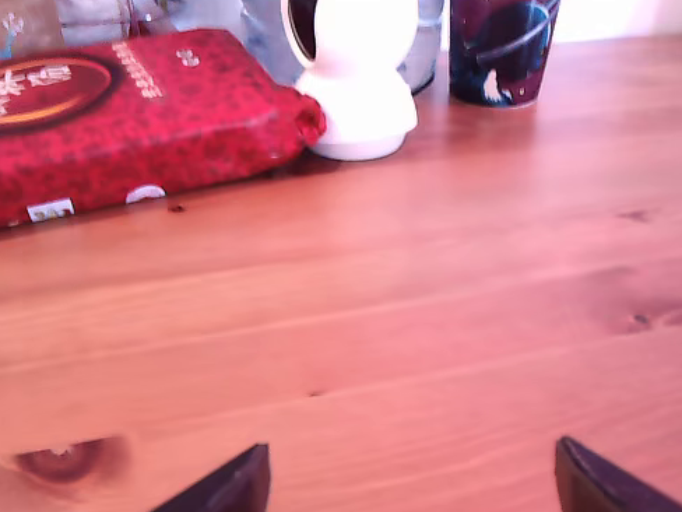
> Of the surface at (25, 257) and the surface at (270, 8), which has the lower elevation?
The surface at (25, 257).
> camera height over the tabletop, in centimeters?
16.9 centimetres.
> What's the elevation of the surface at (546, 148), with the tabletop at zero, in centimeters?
0.0 centimetres.
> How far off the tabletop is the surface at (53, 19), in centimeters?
6.9 centimetres.
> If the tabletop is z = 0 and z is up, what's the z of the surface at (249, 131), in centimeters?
3.8 centimetres.
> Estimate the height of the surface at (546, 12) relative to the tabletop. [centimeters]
6.9 centimetres.
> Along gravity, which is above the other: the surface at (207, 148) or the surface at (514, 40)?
The surface at (514, 40).
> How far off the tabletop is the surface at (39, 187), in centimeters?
2.6 centimetres.
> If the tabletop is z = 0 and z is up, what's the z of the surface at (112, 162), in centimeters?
3.3 centimetres.
